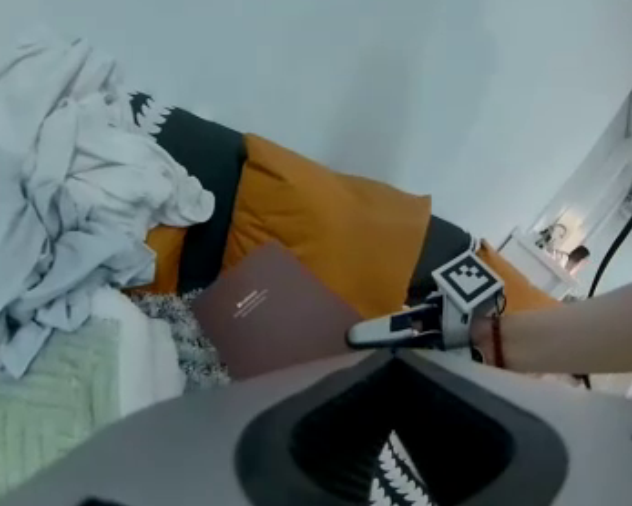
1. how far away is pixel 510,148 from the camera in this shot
80.6 cm
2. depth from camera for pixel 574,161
109.7 cm
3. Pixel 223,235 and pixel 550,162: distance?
148.9 cm
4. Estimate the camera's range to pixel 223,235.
48.5 cm
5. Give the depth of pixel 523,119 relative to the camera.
71.4 cm
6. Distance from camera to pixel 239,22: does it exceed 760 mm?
no
